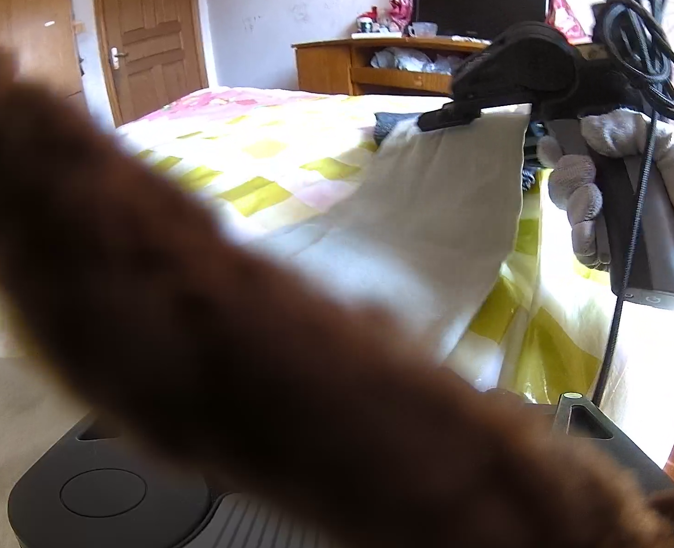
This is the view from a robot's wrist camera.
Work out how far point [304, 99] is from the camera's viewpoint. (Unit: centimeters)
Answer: 77.1 centimeters.
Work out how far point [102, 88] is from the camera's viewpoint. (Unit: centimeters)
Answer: 192.9 centimeters.
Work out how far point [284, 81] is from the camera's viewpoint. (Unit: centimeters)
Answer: 219.5 centimeters.
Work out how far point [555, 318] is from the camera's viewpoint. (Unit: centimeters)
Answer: 18.2 centimeters.
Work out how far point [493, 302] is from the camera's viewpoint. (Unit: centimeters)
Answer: 19.7 centimeters.
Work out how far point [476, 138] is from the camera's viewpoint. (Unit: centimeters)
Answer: 23.0 centimeters.
